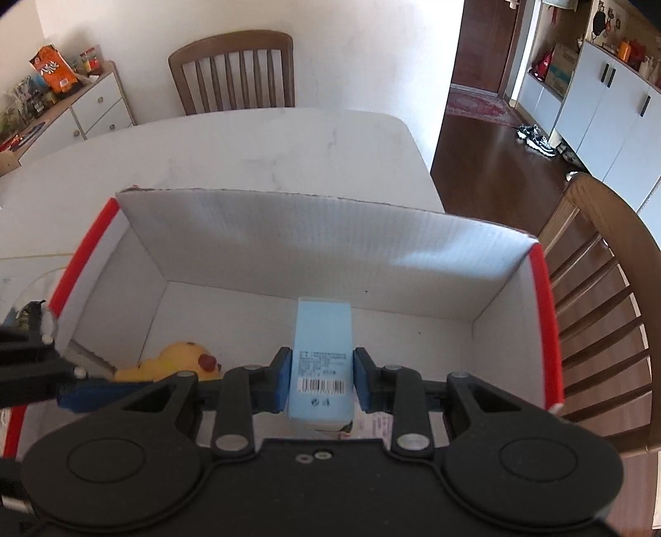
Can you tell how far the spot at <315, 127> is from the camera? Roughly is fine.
Looks like 0.40 metres.
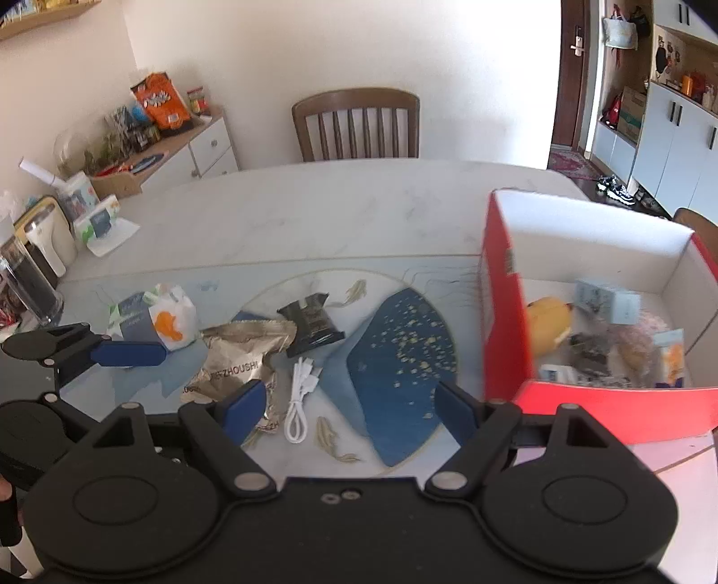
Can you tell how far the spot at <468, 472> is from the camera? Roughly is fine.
Looks like 0.06 metres.
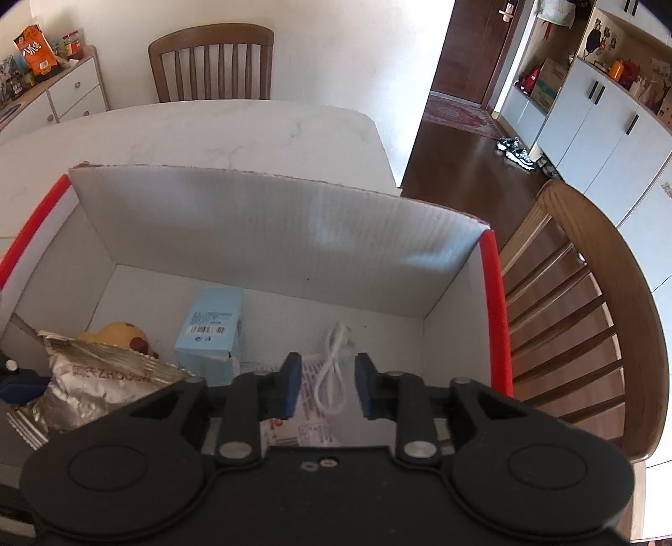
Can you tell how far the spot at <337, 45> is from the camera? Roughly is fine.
Looks like 0.82 metres.
